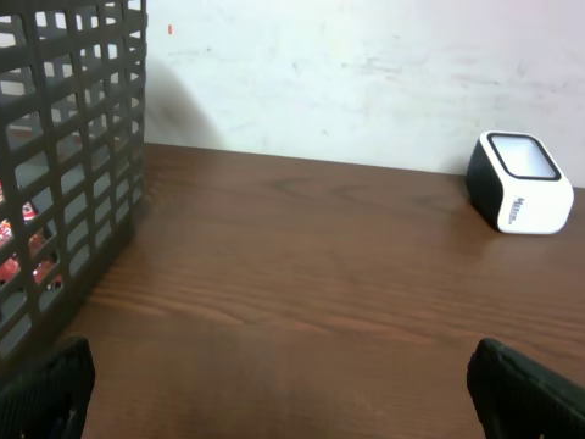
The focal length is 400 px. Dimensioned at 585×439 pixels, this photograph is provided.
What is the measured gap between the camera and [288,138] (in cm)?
59.4

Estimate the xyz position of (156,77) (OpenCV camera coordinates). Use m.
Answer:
(-0.191, -0.199, 0.547)

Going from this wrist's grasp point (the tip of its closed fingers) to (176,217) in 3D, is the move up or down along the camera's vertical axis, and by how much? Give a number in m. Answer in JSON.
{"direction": "up", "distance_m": 0.036}

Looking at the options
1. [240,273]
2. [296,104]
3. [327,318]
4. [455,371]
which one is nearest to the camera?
[455,371]

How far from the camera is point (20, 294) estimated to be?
0.275 metres

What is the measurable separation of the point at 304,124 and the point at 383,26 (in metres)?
0.165

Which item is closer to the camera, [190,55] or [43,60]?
[43,60]

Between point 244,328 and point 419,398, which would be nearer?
point 419,398

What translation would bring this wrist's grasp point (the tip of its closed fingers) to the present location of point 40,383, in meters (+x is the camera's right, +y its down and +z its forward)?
(-0.046, -0.001, -0.018)

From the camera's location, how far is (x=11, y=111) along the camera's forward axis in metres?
0.184

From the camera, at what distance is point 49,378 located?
0.080 m

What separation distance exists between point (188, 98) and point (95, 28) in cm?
32.2

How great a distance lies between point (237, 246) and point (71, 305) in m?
0.163

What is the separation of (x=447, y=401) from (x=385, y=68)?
1.373ft

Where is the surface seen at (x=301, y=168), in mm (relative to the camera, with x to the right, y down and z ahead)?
(13, -75, 588)

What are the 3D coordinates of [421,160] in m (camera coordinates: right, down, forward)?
(0.195, -0.090, 0.611)

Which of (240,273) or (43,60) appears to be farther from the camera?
(240,273)

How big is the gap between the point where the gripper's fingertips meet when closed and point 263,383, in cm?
20.1

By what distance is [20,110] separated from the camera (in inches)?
7.49

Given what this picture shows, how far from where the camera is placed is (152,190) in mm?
494

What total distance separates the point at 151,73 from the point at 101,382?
0.426m

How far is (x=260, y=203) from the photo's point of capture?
0.492 m

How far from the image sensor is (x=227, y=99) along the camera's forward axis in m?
0.563

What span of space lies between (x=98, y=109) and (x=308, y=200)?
0.293m

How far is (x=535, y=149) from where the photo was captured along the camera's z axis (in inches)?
19.63

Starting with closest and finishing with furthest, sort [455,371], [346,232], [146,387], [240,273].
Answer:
[146,387] → [455,371] → [240,273] → [346,232]

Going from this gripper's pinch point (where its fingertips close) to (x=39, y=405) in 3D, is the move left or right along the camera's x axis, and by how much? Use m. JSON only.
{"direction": "left", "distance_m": 0.046}
